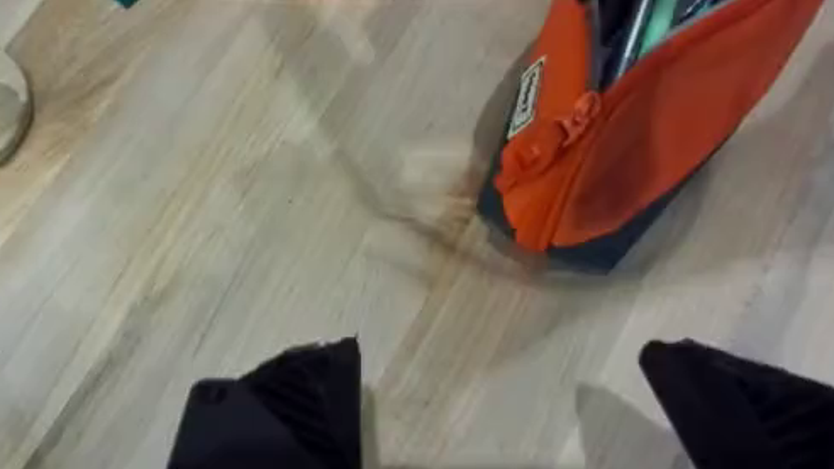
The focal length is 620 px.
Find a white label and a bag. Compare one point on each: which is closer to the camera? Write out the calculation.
White label: at (528, 88), depth ≈ 29.5 cm
Bag: at (602, 151), depth ≈ 25.1 cm
Comparison: 25.1 < 29.5
Closer: bag
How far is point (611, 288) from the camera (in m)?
0.307
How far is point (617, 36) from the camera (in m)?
0.240
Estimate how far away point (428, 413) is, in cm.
29.9
